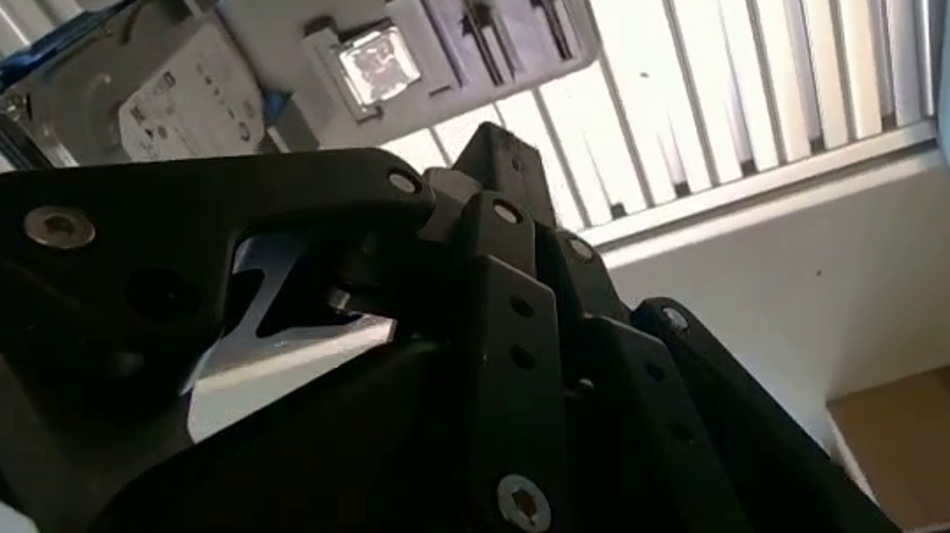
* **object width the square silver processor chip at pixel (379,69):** 3.5 centimeters
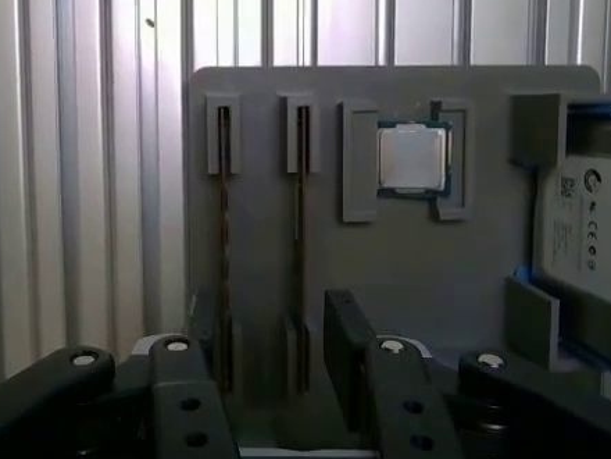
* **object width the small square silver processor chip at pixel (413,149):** 3.2 centimeters
